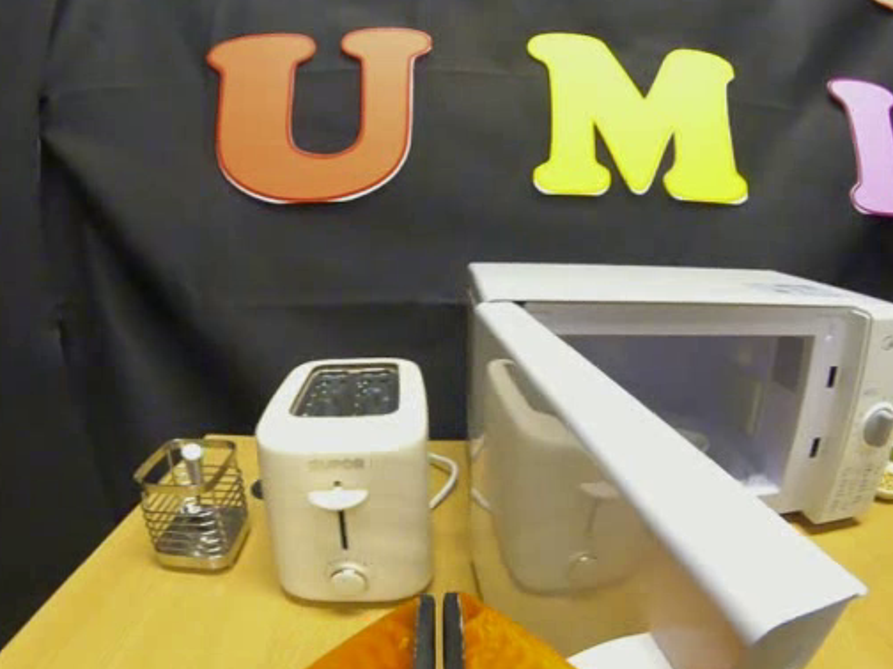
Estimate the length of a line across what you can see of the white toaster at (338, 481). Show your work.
Real size ≈ 12.0 cm
Edge pixels: (260, 486), (427, 476)
Size in the image = √((427 − 260)² + (486 − 476)²) = 167 px
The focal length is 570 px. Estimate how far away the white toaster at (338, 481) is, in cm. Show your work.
Distance = focal length × real size ÷ size in the image = 570 × 12.0 ÷ 167 = 41.0 cm
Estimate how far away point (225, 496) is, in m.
0.46
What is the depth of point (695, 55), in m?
0.74
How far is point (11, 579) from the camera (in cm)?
59.1
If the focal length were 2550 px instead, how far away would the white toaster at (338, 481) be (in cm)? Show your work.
Distance = focal length × real size ÷ size in the image = 2550 × 12.0 ÷ 167 = 183.2 cm
